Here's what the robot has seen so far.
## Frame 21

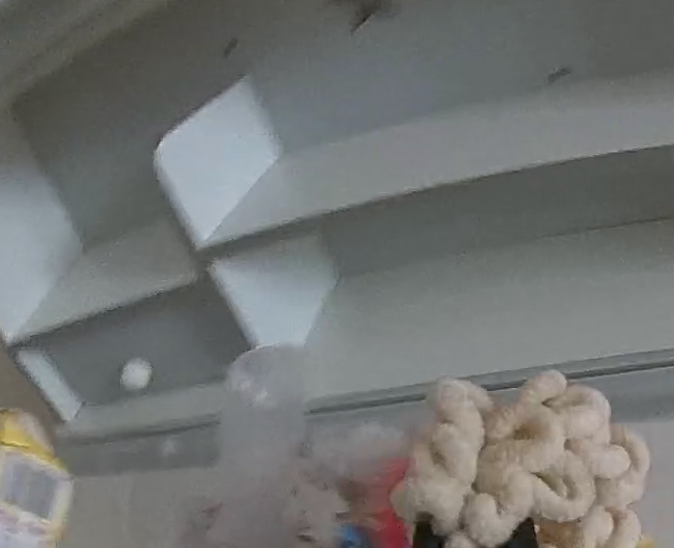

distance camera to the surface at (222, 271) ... 0.427 m
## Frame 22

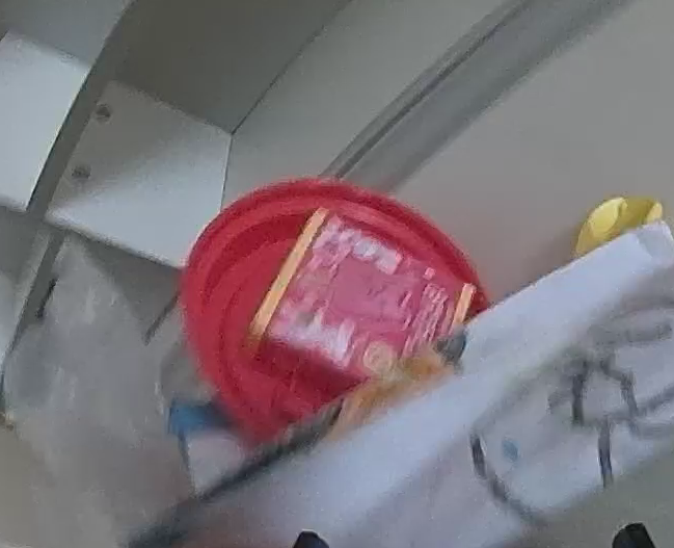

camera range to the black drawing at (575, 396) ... 0.104 m
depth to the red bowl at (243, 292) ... 0.165 m
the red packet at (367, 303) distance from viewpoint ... 0.162 m
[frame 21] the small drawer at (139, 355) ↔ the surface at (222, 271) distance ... 0.139 m
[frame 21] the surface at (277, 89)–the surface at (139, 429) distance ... 0.293 m
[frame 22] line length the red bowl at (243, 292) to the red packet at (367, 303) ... 0.033 m
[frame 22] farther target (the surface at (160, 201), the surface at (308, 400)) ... the surface at (160, 201)
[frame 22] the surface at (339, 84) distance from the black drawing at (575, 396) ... 0.277 m
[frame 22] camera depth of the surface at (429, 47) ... 0.279 m
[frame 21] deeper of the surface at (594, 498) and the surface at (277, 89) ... the surface at (277, 89)
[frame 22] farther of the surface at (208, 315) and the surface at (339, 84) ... the surface at (339, 84)
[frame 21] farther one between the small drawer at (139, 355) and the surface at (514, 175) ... the small drawer at (139, 355)
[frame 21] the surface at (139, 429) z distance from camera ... 0.503 m
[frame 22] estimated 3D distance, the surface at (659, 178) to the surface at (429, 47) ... 0.158 m
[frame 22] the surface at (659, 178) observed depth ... 0.149 m
